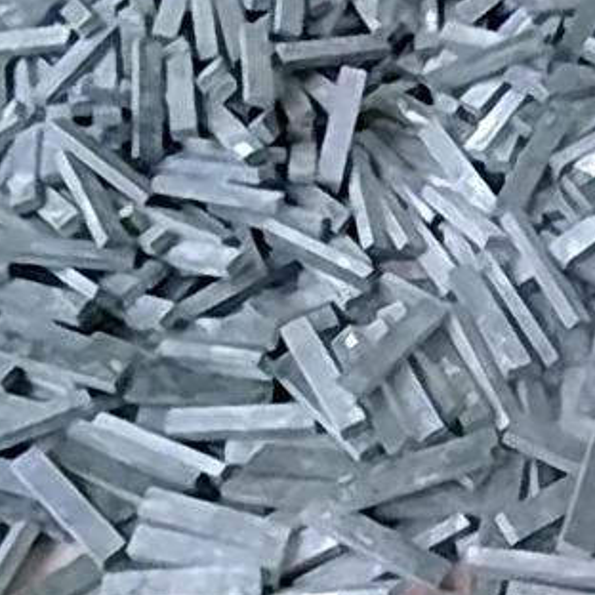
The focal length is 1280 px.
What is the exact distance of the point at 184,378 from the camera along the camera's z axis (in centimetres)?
55.6

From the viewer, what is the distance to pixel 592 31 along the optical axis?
0.618 metres

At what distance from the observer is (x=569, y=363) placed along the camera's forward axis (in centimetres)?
53.7

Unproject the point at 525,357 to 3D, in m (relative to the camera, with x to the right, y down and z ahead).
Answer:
(0.096, 0.025, 0.533)

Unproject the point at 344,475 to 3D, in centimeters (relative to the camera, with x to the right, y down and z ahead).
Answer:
(1.9, 7.2, 52.2)

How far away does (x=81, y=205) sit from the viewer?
1.958ft

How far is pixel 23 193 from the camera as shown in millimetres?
606

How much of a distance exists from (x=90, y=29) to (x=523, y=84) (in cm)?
22.8

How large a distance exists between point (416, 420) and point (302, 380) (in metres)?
0.057

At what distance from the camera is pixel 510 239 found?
0.563m

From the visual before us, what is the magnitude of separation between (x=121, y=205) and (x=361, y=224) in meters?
0.111

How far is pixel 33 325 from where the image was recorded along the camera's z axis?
22.68 inches

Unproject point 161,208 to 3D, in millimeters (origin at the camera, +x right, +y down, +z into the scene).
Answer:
(-62, -41, 601)

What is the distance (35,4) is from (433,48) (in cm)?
23.2

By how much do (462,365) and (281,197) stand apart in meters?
0.125

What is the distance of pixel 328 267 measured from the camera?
0.575 metres

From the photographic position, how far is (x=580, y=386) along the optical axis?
528 mm

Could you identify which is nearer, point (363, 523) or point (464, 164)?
point (363, 523)
